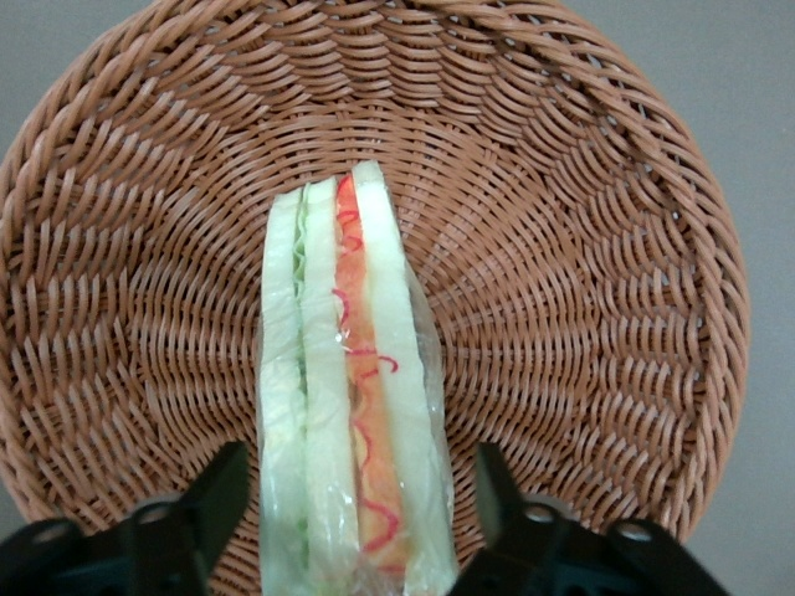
1. Robot, is the sandwich at 350,397 under 0.68 in from your finger tips? (yes/no)
No
